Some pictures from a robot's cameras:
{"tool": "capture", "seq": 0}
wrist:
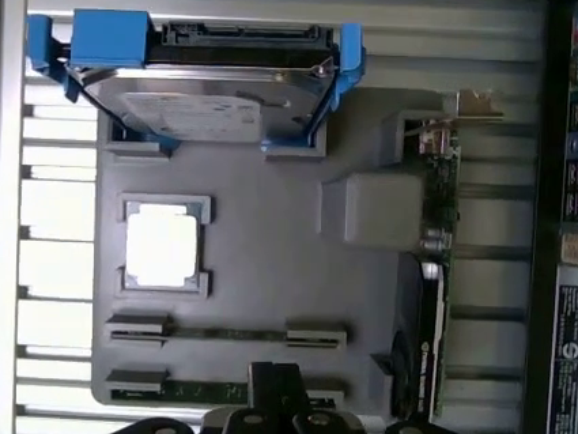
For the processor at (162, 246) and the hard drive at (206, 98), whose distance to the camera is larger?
the processor
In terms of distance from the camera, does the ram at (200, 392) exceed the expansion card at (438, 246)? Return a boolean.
true
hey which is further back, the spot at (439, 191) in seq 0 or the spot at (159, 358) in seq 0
the spot at (159, 358) in seq 0
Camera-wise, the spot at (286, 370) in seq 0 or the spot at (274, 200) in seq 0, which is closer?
the spot at (286, 370) in seq 0
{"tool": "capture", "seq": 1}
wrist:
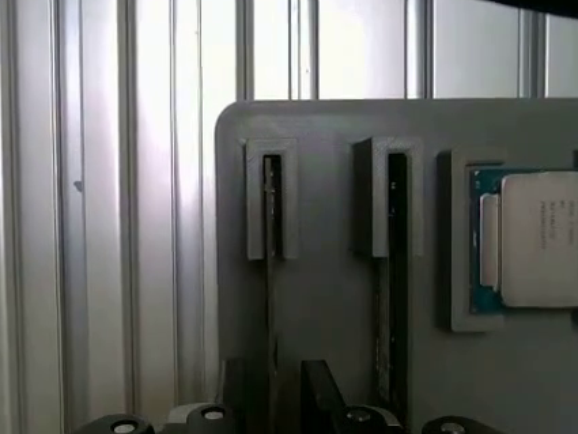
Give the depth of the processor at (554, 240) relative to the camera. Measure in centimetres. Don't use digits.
seventeen centimetres
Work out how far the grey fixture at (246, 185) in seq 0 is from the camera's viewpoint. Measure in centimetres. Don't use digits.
thirty-four centimetres
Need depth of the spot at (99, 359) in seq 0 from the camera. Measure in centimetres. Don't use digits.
thirty-three centimetres
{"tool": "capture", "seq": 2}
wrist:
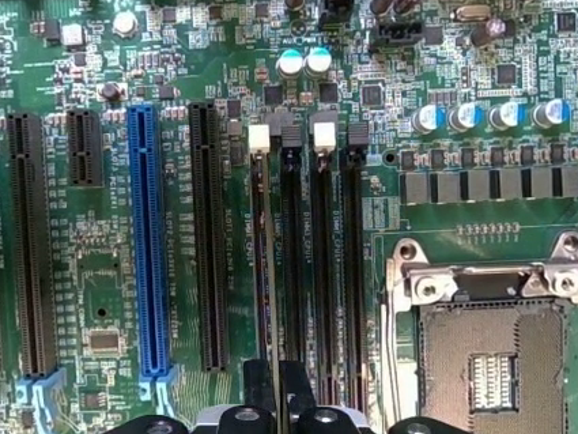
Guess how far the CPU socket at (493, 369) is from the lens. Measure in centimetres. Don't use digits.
nineteen centimetres
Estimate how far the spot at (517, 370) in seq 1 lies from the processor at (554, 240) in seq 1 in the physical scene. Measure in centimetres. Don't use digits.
five centimetres
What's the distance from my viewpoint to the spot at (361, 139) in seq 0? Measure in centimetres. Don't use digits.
thirty-four centimetres
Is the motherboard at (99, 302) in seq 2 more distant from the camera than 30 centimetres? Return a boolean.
false
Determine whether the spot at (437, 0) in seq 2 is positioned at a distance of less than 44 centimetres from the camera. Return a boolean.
true
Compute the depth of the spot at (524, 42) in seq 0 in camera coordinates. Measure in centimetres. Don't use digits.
thirty-six centimetres
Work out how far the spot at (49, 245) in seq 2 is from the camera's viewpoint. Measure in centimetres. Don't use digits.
eighteen centimetres
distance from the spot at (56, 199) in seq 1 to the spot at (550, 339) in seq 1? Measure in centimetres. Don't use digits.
eighteen centimetres
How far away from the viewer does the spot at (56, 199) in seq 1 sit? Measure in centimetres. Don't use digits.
eighteen centimetres
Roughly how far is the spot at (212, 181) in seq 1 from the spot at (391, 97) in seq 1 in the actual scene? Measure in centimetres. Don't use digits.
seven centimetres
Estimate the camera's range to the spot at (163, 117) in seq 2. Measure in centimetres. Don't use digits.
eighteen centimetres
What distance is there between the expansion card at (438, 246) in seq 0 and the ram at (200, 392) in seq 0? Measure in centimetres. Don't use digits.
seventeen centimetres
